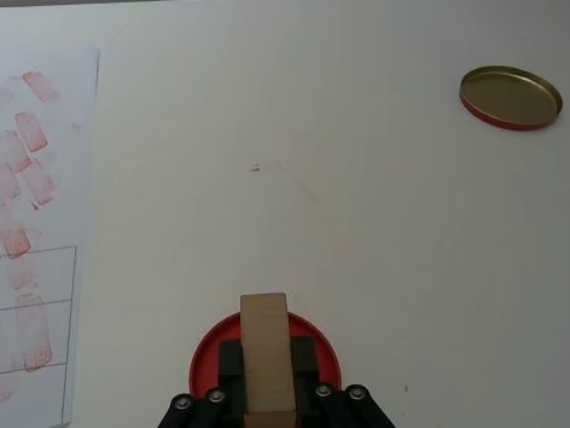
distance from camera to the spot at pixel <319, 312>? Report lengths in inches.
Answer:
about 9.4 inches
So how far away from us is the stamp at <267, 352> in this picture? Report lengths in inches.
Answer:
about 6.5 inches
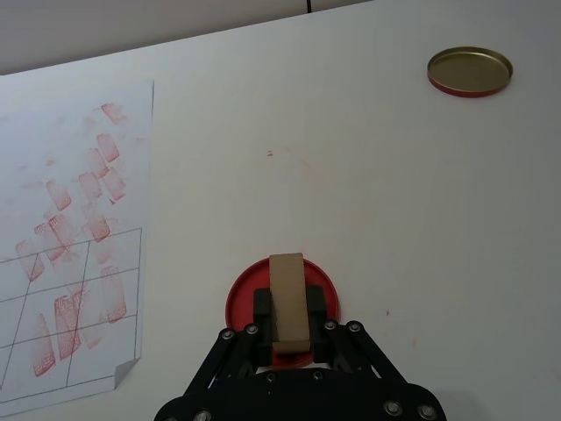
distance from camera to the spot at pixel <339, 387>? Report lengths in inches.
Answer:
about 4.2 inches
So how far away from us is the stamp at <288, 294> in this picture? Report lengths in inches.
Answer:
about 6.7 inches
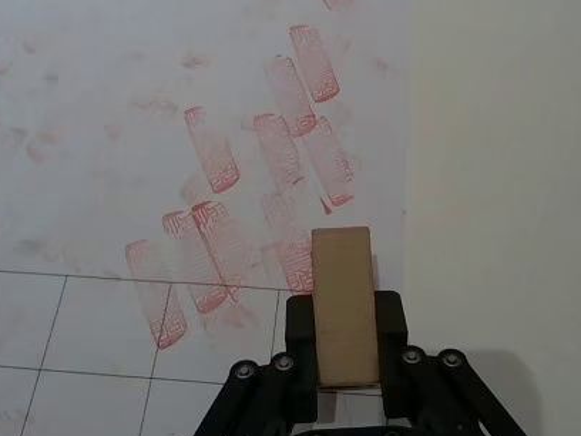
distance from camera to the paper at <90, 43>? Report lengths in inches.
Answer:
about 8.2 inches
So how far away from us is the spot at pixel <291, 77> in this picture? Report lengths in inches.
Answer:
about 7.7 inches
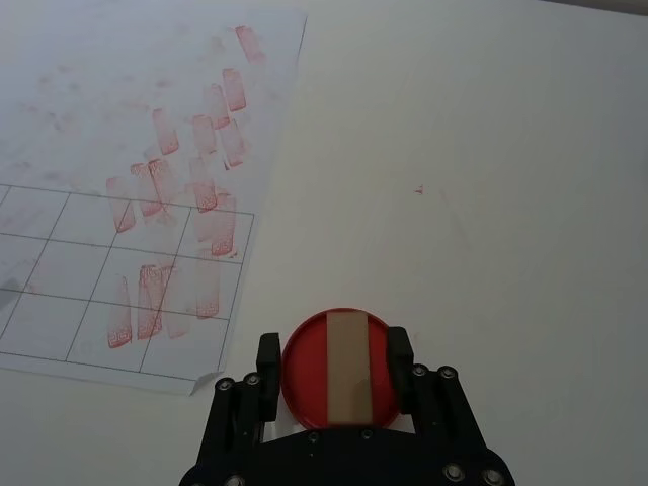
distance from camera to the paper at <112, 203>? Report lengths in inches.
Answer:
about 9.9 inches
So how far away from us is the spot at pixel <192, 73> in this picture? Report lengths in inches.
Answer:
about 11.4 inches
